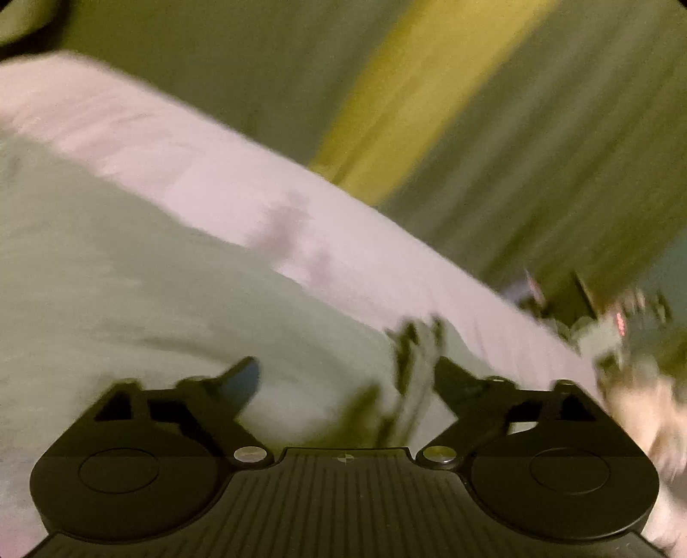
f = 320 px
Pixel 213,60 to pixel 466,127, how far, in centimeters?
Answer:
89.1
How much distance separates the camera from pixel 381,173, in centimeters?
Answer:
108.7
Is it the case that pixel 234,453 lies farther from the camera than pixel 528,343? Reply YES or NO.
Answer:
NO
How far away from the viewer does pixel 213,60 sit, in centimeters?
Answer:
82.4
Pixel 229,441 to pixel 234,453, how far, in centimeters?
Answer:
0.5
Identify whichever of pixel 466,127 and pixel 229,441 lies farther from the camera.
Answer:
pixel 466,127
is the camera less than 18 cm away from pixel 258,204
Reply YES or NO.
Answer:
NO
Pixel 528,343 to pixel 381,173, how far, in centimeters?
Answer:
81.5
